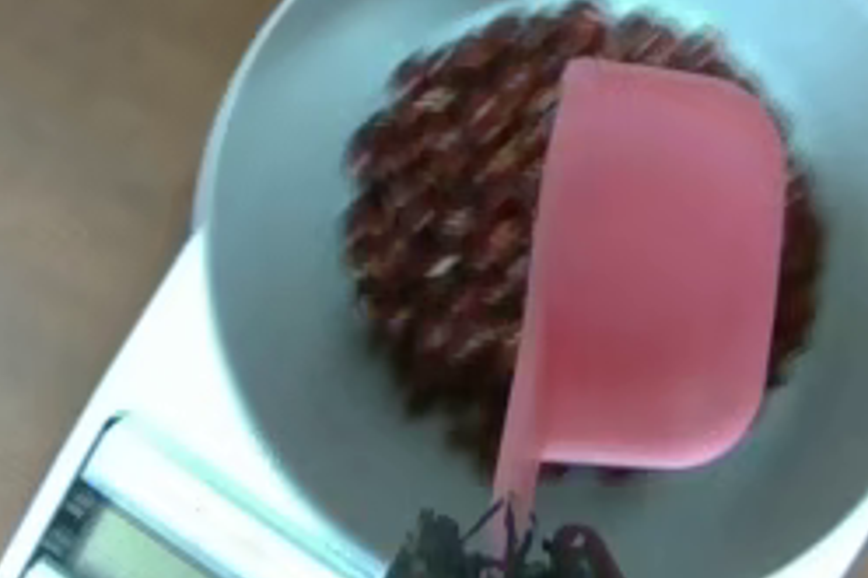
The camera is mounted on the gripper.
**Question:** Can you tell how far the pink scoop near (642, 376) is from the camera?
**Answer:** approximately 11 cm

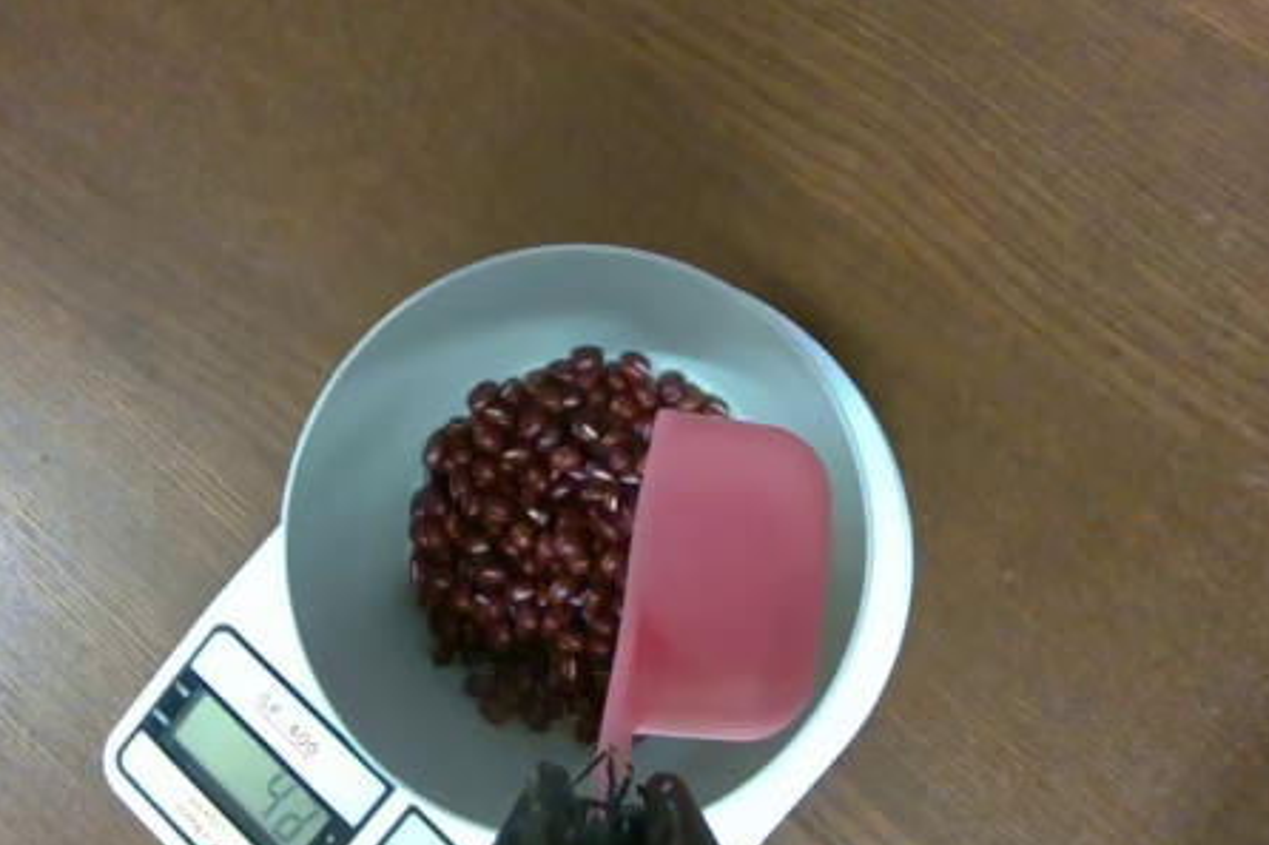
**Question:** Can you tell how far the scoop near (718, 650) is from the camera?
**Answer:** approximately 11 cm

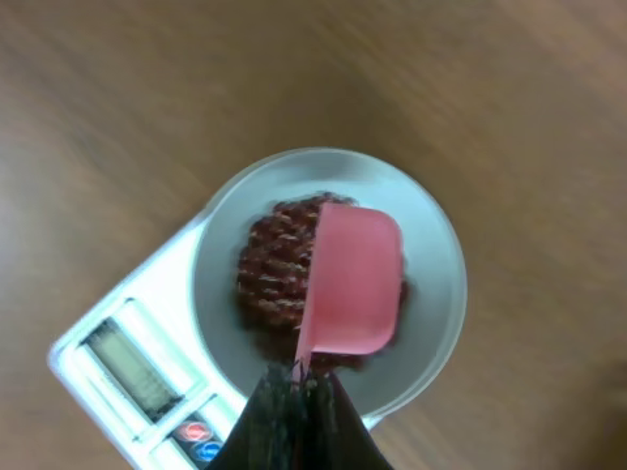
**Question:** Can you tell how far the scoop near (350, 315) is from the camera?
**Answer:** approximately 11 cm

